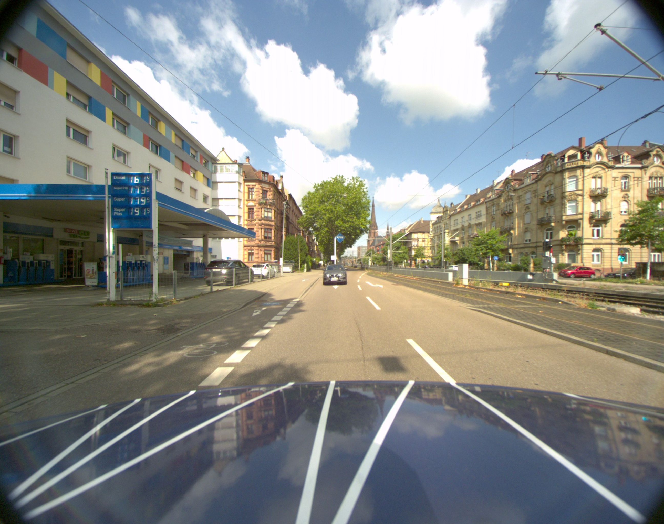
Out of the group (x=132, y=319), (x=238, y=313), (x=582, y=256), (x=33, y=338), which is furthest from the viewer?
(x=582, y=256)

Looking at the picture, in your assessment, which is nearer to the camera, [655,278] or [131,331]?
[131,331]

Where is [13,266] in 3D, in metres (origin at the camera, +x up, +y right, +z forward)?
(-0.11, -19.17, 14.00)

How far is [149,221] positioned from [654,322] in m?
15.7

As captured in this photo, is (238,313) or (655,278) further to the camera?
(655,278)

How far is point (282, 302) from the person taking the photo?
406 inches

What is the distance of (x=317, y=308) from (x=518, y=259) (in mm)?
51202

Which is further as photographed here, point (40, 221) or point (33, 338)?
point (40, 221)

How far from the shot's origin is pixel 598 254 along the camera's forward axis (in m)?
35.2

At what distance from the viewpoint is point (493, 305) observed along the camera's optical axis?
8.61 metres

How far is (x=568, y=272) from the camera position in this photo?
31.4 m

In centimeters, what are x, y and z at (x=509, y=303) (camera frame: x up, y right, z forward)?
(-151, 694, 918)

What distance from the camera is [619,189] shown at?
3484cm

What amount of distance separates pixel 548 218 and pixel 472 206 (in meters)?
22.3

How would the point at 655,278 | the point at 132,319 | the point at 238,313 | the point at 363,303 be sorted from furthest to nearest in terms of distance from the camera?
the point at 655,278, the point at 363,303, the point at 238,313, the point at 132,319

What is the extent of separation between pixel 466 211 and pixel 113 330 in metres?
71.6

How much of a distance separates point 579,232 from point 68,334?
5260 centimetres

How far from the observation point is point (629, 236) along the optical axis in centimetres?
1986

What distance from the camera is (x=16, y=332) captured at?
17.5 ft

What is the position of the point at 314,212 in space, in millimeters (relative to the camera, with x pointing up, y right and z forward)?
(10282, -3799, 46162)

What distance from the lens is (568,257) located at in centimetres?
3612

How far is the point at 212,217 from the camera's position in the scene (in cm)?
1673

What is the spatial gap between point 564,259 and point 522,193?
14851 mm
